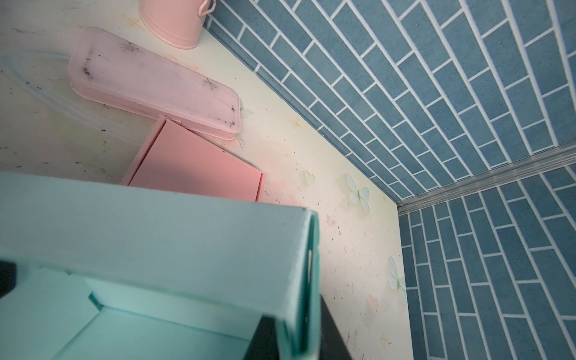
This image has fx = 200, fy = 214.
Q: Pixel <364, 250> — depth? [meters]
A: Its depth is about 0.502 metres.
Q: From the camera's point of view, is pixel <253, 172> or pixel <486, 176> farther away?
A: Farther: pixel <486, 176>
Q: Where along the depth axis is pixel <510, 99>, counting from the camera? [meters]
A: I'd estimate 0.435 metres.
